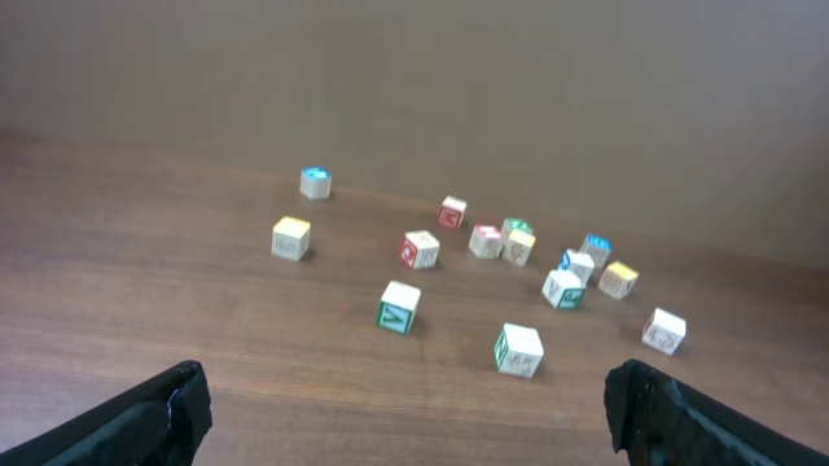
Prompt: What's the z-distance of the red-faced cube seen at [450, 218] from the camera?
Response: Approximately 0.567 meters

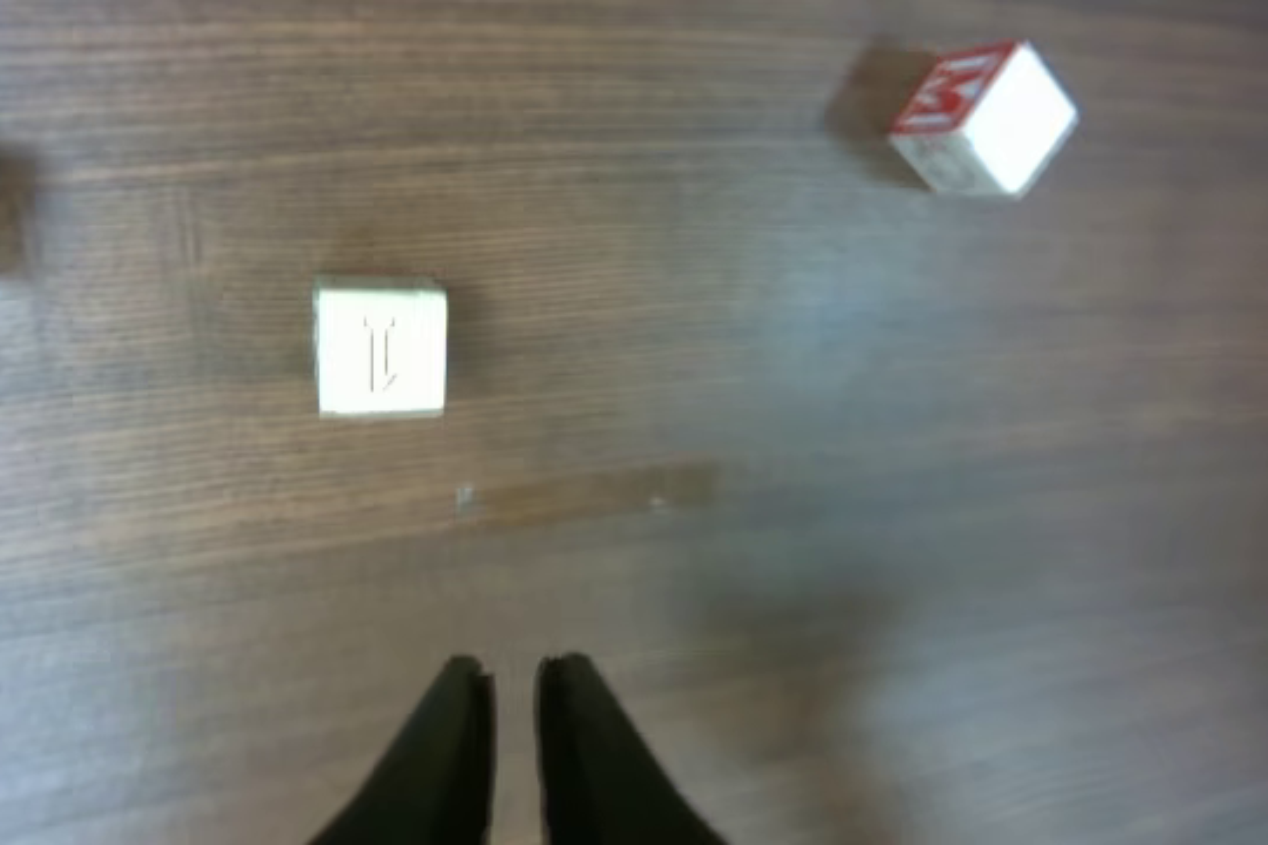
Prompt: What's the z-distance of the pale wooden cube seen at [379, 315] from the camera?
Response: Approximately 0.180 meters

